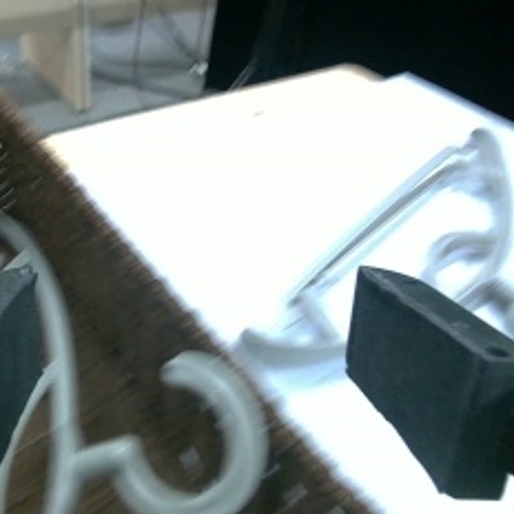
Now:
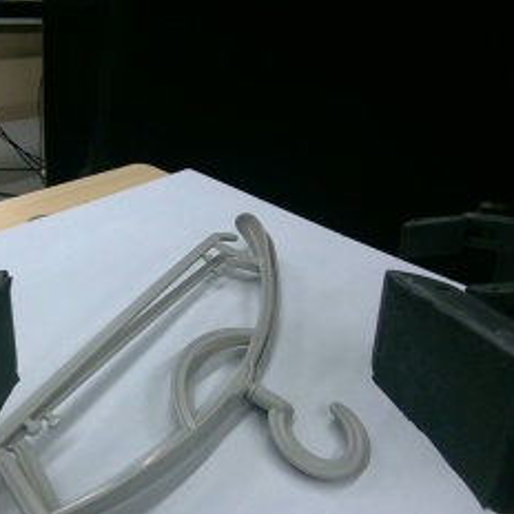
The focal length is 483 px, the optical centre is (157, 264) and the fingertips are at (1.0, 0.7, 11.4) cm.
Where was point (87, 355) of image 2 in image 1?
[356, 235]
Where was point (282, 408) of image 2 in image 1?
out of view
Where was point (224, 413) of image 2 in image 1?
[472, 296]
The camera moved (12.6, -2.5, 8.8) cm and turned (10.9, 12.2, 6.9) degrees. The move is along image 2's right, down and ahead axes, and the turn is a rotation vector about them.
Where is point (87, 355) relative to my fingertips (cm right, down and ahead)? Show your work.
In image 1: (356, 235)
Lens distortion: small
Without the rotation = (356, 235) rotated by (-10.9, -12.2, -6.9) degrees = (245, 310)
Shift in x = 245 - 87 = 158 px
Pixels from centre = 245 - 157 = 88 px
Depth = (focal length · move right - pixels from centre · move ahead) / shift = (483 · 12.6 - 88 · 8.8) / 158 = (6085.8 - 774.4) / 158 = 5311.4 / 158 = 33.6 cm
Right of the camera = (x - centre x) · depth / focal length = (87 - 157) · 33.6 / 483 = -4.9 cm
Down from the camera = (y - centre y) · depth / focal length = (355 - 264) · 33.6 / 483 = 6.3 cm
From the fingertips = (right, down, depth) - fingertips = (-4.9, 6.3, 33.6) - (1.0, 0.7, 11.4) = (-5.9, 5.6, 22.2) cm
Is that point where the fingertips would close? no
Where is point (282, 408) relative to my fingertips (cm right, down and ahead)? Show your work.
In image 1: out of view, so can't triangulate
Depth ≈ 33.4 cm
Right of the camera ≈ 8.7 cm
Down from the camera ≈ 10.1 cm
From the fingertips = (right, down, depth) - fingertips = (8.7, 10.1, 33.4) - (1.0, 0.7, 11.4) = (7.7, 9.4, 22.0) cm
Is that point where the fingertips would close? no
